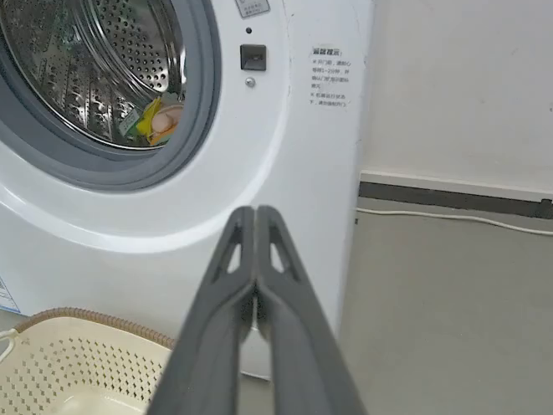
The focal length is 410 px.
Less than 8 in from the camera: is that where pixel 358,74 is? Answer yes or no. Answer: No
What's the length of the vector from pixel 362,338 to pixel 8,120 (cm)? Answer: About 61.3 cm
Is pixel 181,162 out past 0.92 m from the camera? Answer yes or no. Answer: No
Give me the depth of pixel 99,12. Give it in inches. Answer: About 29.4 in
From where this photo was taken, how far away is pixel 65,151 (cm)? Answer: About 50.9 cm
